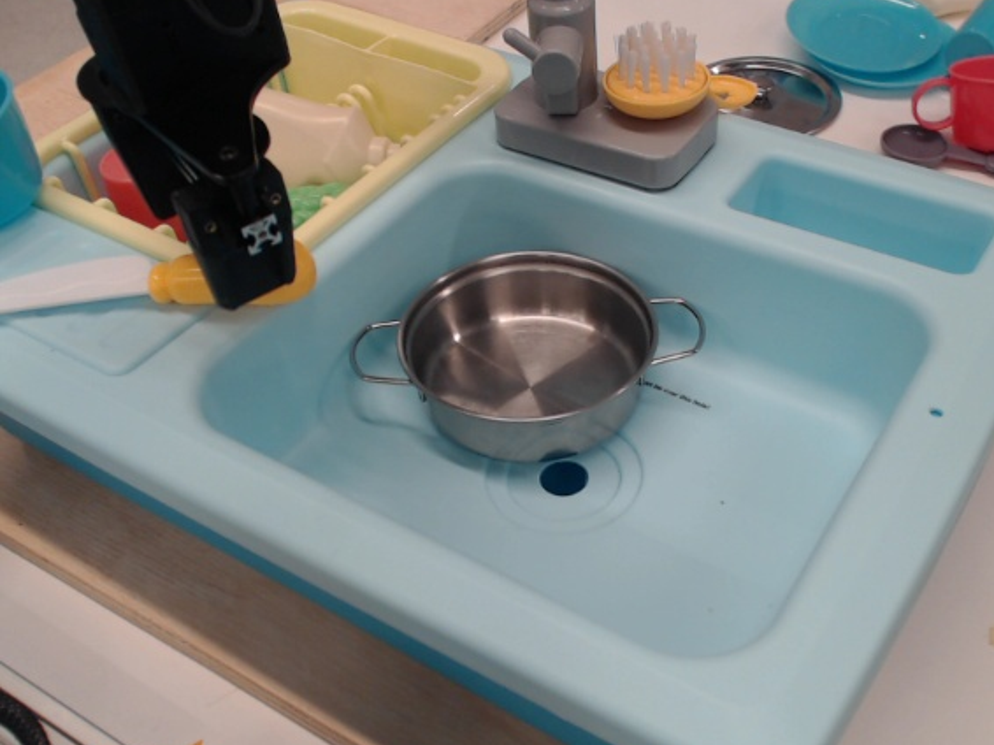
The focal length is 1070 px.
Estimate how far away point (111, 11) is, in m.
0.267
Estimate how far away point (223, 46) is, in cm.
29.2
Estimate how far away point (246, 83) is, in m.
0.297
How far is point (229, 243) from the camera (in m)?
0.302
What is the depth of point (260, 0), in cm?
29.0
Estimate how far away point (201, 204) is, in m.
0.289
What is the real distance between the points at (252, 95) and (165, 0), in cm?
3.3
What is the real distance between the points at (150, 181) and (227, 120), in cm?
8.1
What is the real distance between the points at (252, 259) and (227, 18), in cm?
7.0
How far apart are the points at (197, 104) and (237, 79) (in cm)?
1.4
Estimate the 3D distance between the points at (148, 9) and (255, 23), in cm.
3.0
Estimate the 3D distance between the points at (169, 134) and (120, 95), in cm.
2.4
